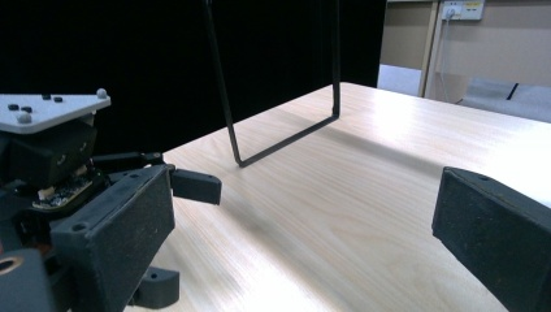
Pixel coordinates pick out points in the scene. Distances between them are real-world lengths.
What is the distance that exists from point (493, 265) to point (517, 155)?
0.36 meters

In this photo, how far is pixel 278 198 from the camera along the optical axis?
31.2 cm

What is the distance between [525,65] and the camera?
126.0cm

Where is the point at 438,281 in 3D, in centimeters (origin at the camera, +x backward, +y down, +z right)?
(-21.1, 9.4, 12.4)

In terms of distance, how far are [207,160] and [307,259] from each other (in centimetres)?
21.4

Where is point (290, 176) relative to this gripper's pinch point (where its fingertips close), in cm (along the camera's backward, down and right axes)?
(-23.2, 1.5, 1.0)

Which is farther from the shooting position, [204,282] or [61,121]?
[204,282]

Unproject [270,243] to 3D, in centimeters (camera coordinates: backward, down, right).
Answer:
(-25.9, 7.9, -0.3)

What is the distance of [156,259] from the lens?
0.842 feet

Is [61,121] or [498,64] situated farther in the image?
[498,64]

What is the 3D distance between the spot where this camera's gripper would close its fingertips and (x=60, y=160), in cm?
14.1

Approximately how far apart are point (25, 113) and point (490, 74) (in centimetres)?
175.5

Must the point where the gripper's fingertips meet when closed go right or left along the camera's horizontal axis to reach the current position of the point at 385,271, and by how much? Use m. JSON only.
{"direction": "right", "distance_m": 0.079}

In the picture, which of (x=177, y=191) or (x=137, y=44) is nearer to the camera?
(x=177, y=191)

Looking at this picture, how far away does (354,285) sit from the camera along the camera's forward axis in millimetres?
216

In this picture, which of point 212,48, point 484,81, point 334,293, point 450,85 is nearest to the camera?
point 334,293

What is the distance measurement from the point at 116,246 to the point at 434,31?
1775 millimetres

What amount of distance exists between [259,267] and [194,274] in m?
0.06

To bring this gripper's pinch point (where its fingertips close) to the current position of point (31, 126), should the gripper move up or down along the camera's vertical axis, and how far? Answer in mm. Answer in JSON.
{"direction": "up", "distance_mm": 24}

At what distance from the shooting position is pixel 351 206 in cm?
28.9

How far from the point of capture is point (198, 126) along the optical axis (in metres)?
1.18

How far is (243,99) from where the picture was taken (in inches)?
44.66

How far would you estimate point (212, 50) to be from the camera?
0.30 m

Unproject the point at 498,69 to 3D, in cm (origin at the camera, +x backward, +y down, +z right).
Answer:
(-134.1, -42.1, 107.4)

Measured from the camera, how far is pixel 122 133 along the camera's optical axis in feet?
3.40

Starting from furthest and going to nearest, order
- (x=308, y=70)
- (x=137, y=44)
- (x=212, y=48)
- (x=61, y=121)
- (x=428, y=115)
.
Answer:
1. (x=308, y=70)
2. (x=137, y=44)
3. (x=428, y=115)
4. (x=212, y=48)
5. (x=61, y=121)

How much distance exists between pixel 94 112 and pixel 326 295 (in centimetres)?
21.1
